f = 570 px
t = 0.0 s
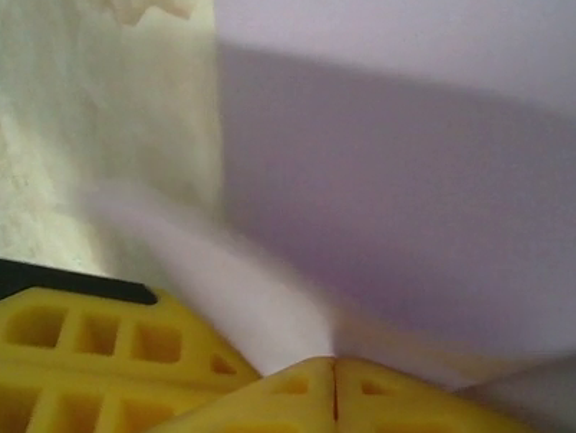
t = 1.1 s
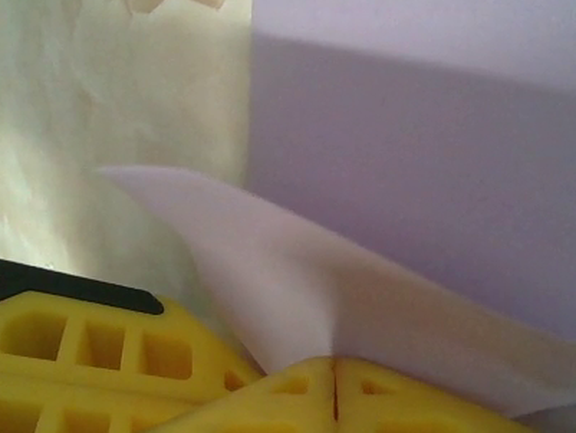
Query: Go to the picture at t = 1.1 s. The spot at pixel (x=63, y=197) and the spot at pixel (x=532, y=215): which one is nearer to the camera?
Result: The spot at pixel (x=532, y=215)
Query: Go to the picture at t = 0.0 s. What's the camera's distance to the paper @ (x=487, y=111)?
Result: 2.7 inches
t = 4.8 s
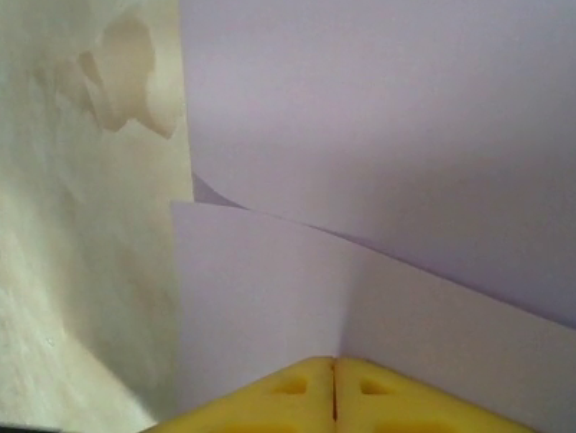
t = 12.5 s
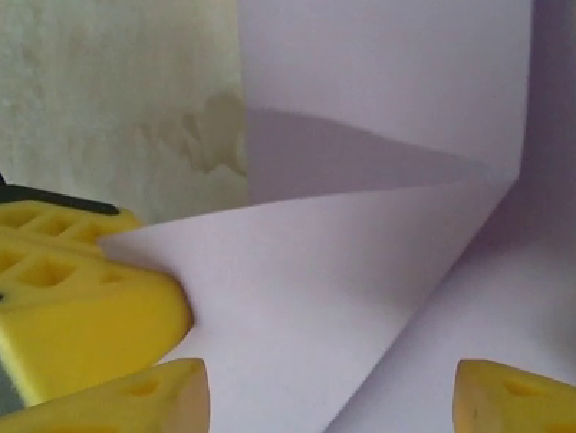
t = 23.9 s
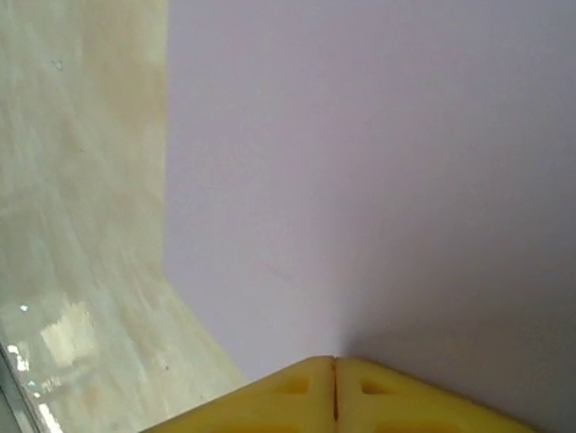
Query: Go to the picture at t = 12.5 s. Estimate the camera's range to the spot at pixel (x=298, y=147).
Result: 6.0 inches
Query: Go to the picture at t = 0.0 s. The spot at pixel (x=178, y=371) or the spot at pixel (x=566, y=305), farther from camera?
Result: The spot at pixel (x=178, y=371)
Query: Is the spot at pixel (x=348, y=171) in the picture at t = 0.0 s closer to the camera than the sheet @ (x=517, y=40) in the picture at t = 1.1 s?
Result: No
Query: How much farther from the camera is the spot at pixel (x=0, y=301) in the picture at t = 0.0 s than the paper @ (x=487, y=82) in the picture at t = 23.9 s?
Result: 2.1 inches
